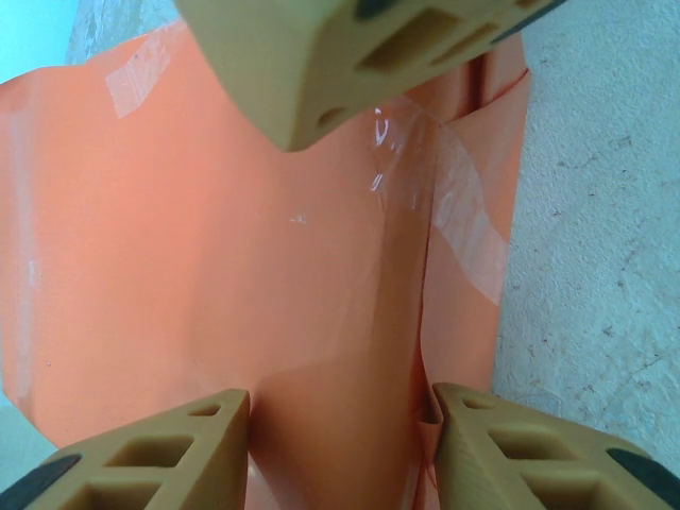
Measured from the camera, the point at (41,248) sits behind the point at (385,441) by 81 millimeters.
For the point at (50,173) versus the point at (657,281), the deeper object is the point at (50,173).
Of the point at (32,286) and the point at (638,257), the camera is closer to the point at (638,257).
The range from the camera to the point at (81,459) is 64 millimeters.
